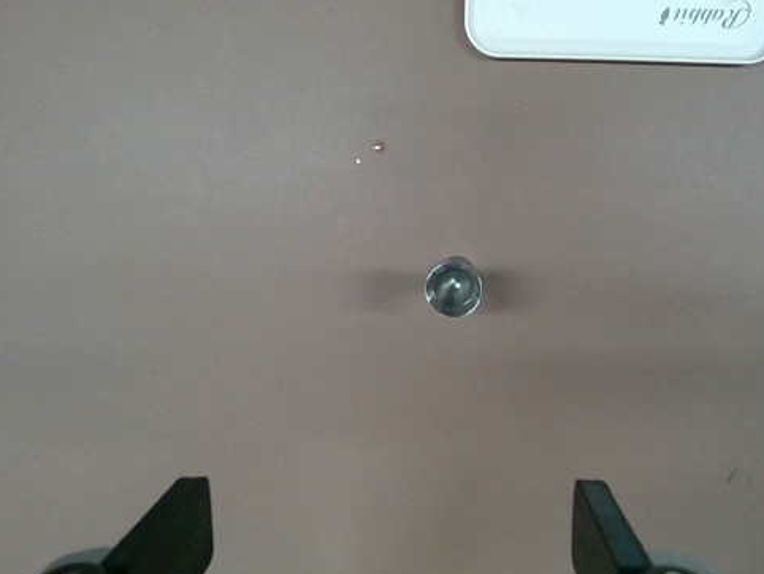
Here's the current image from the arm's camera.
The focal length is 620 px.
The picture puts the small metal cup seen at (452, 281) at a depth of 51.9 cm.
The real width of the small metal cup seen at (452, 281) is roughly 4.8 cm.
